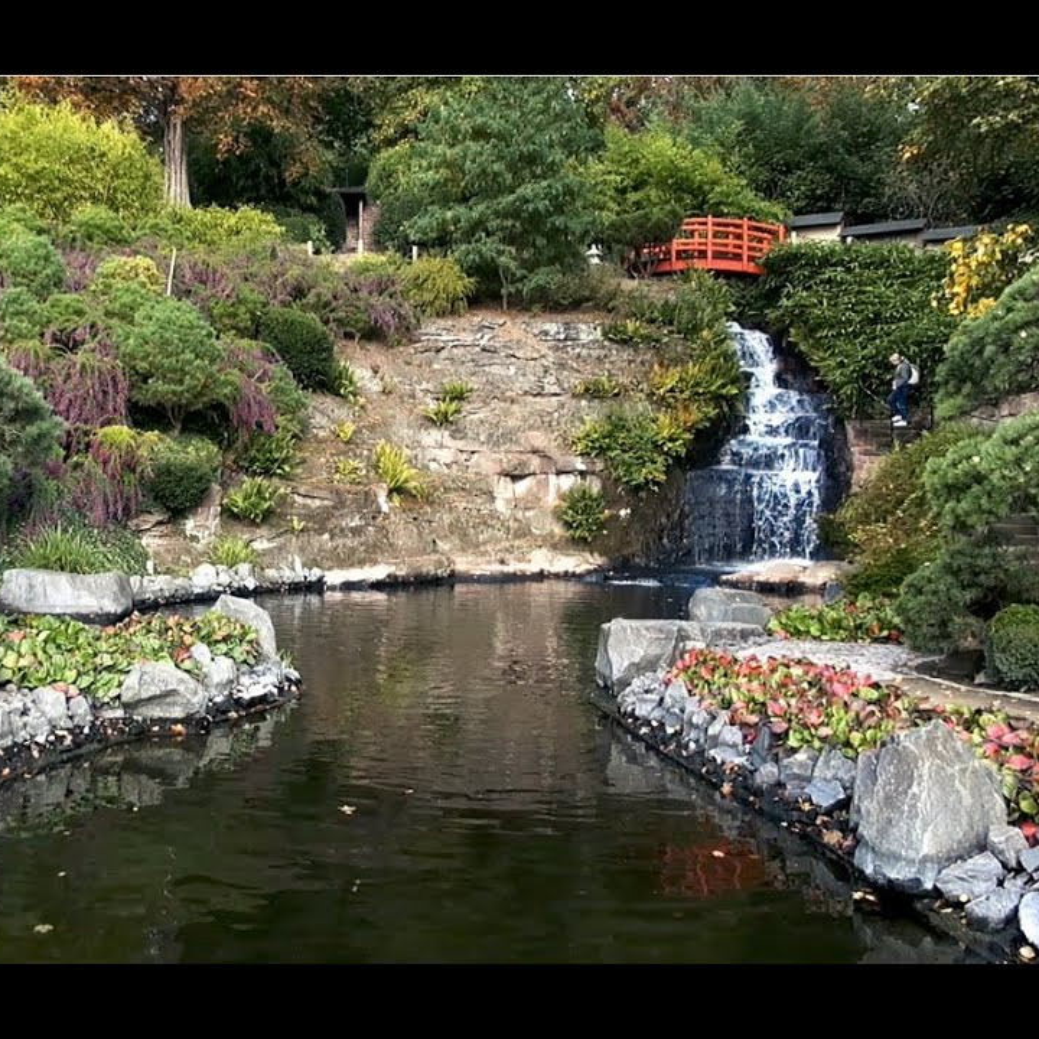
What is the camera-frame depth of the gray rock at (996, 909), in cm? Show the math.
Edge pixels: (967, 920), (1022, 894)
Actual size across the view ≈ 26.4 cm
Size in pixels = √((1022 - 967)² + (920 - 894)²) = 61 px
Focal length ≈ 1200 px
Depth = focal length · actual size / size in pixels = 1200 · 26.4 / 61 = 519.3 cm
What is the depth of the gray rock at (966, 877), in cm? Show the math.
Edge pixels: (940, 894), (1001, 863)
Actual size across the view ≈ 30.7 cm
Size in pixels = √((1001 - 940)² + (894 - 863)²) = 68 px
Depth = focal length · actual size / size in pixels = 1200 · 30.7 / 68 = 541.8 cm
